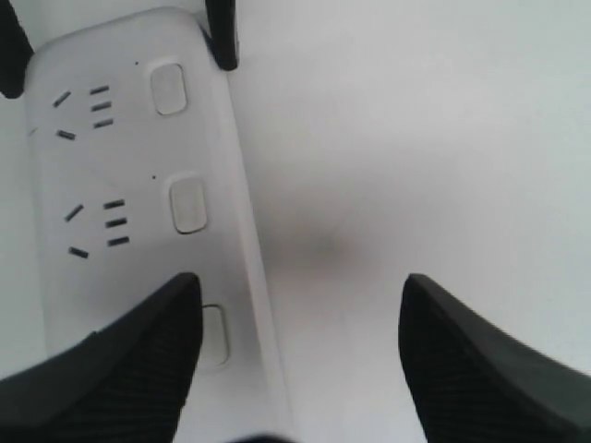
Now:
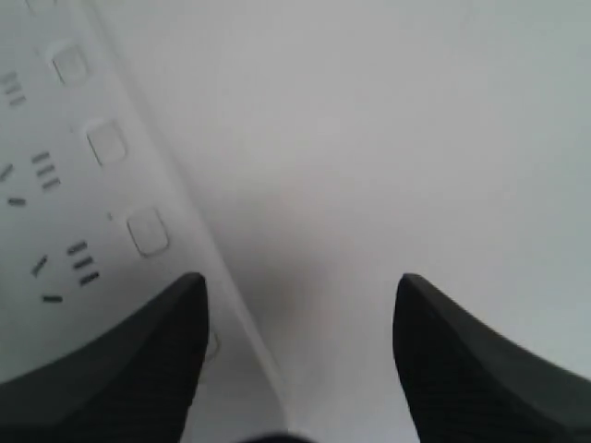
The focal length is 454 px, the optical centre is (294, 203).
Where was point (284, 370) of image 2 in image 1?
out of view
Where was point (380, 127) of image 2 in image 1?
hidden
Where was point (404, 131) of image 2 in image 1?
hidden
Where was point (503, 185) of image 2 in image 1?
out of view
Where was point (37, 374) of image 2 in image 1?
on the gripper
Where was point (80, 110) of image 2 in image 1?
hidden
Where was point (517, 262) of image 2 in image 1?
out of view
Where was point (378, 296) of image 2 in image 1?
out of view
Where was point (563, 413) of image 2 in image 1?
on the gripper
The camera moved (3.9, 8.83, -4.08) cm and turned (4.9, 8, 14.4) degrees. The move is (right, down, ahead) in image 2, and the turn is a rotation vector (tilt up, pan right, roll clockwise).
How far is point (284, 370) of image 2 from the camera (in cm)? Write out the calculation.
In image 1: out of view, so can't triangulate
Depth ≈ 17.3 cm
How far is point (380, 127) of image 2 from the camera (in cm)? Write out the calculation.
In image 1: hidden, so can't triangulate
Depth ≈ 19.9 cm
